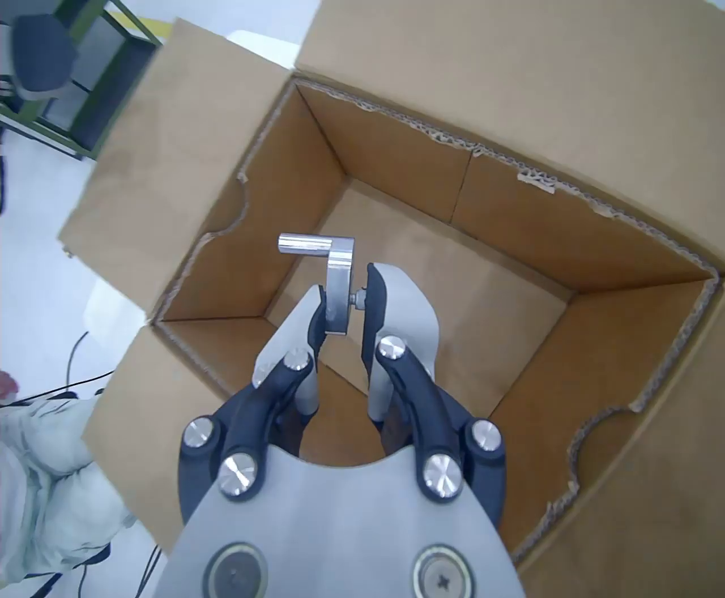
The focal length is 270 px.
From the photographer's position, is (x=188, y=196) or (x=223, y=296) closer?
(x=188, y=196)

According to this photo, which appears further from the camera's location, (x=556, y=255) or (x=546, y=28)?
(x=556, y=255)

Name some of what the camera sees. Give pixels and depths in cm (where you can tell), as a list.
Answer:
- pale crumpled mass (52, 486)
- cardboard box (510, 225): 22.1 cm

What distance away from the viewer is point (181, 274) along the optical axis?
8.54 inches

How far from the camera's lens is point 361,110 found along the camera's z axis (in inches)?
7.38

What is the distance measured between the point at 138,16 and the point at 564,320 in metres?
2.579

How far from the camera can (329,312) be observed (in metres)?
0.119

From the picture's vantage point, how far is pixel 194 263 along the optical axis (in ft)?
0.717

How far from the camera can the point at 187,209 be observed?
0.690ft

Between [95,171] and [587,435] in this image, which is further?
[95,171]

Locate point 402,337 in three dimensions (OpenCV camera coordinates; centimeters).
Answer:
(1.7, 1.7, 9.1)

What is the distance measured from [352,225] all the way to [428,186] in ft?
0.387

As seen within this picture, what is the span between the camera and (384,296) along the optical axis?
101 mm

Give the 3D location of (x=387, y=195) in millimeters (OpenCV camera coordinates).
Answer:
(44, -113, 328)

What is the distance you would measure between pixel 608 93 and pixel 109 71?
1999mm

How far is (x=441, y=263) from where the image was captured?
306 mm

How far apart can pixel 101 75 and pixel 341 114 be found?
1.875 metres

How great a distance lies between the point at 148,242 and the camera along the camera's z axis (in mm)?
216
